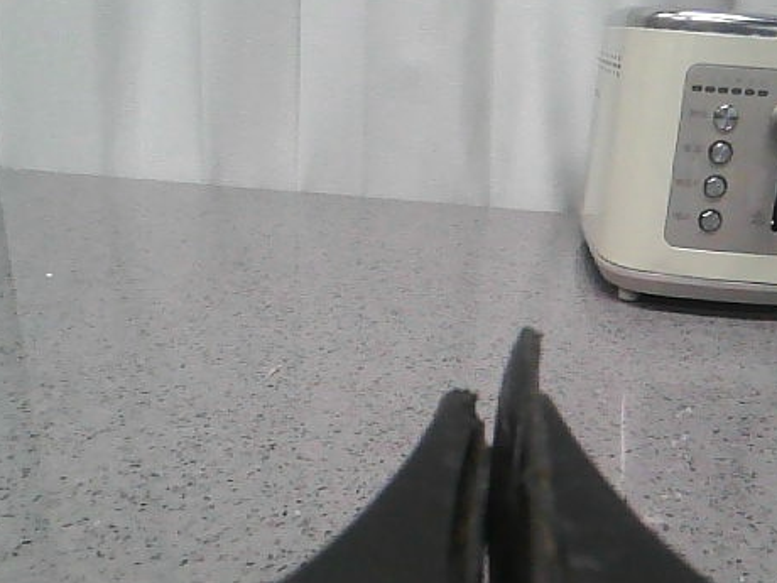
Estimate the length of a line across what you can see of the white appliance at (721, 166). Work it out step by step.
Real size ~ 16.5 cm
Endpoints: (707, 298), (739, 16)
Size in the image = sqrt((739 - 707)**2 + (298 - 16)**2) = 284 px
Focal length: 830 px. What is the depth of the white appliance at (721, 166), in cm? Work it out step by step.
Distance = focal length * real size / size in the image = 830 * 16.5 / 284 = 48.2 cm
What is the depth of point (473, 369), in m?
0.42
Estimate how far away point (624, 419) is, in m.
0.38
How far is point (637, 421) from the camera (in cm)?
37.8
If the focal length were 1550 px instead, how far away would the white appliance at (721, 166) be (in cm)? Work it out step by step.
Distance = focal length * real size / size in the image = 1550 * 16.5 / 284 = 90.1 cm
